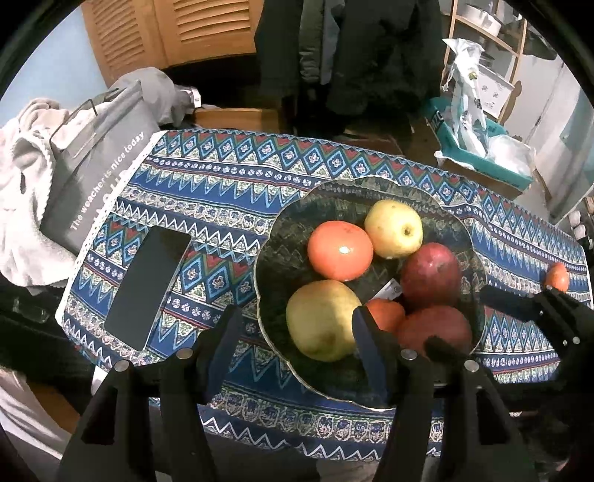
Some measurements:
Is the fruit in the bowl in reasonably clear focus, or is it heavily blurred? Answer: The fruit in the bowl is in reasonably clear focus.
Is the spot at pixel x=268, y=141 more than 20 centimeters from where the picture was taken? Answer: Yes.
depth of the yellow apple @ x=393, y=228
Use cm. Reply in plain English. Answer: Close to 19.7 centimeters.
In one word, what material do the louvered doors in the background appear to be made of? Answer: Wood
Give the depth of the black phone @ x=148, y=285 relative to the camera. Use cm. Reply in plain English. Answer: The camera is 22.6 centimeters from the black phone @ x=148, y=285.
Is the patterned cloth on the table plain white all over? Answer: No, the cloth is mainly blue with a multicoloured geometric pattern.
